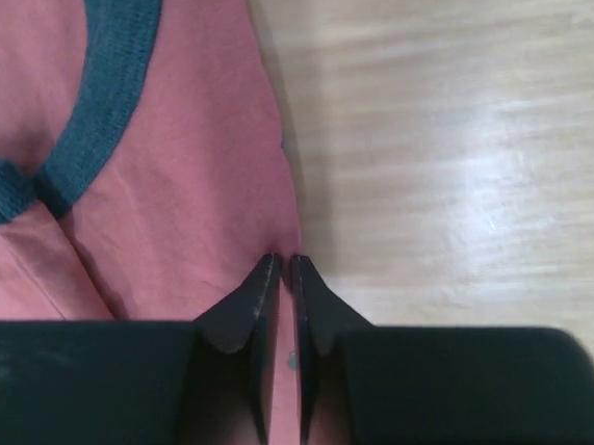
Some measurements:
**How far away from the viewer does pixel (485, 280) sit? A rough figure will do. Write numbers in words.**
fifteen centimetres

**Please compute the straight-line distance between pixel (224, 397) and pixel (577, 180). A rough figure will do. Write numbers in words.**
thirteen centimetres

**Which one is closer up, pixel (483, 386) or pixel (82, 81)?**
pixel (483, 386)

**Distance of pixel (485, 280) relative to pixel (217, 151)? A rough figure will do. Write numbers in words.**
ten centimetres

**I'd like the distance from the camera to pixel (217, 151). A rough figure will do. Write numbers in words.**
fourteen centimetres

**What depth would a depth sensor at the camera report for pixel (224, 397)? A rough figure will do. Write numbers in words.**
five centimetres

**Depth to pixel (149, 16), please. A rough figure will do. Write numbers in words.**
twelve centimetres

